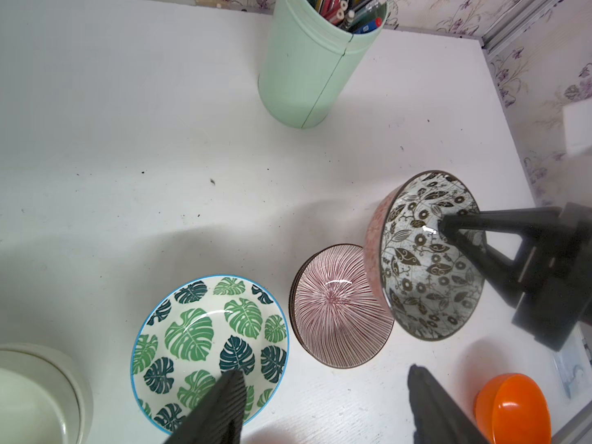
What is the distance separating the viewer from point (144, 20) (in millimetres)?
360

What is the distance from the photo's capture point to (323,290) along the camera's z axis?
0.31m

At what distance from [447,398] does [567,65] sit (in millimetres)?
744

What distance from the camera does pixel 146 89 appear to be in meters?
0.34

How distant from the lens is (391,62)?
46.6 cm

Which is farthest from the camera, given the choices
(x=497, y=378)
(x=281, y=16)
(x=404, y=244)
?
(x=497, y=378)

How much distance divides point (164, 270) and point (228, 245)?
68 mm

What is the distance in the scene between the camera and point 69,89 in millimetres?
321

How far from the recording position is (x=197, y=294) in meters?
0.26

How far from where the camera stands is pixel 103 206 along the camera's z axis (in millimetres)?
305

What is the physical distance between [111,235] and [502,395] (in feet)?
1.71

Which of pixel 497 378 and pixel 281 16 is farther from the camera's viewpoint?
pixel 497 378

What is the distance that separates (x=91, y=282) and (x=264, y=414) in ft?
0.70

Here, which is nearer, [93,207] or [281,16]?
[281,16]

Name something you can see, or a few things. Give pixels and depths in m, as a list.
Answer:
- leaf bowl (209, 347): 0.278 m

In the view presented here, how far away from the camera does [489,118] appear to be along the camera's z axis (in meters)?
0.51

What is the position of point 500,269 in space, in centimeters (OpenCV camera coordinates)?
(15.2, 3.3, 18.6)

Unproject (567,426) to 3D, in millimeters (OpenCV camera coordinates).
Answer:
(463, 327, 410)
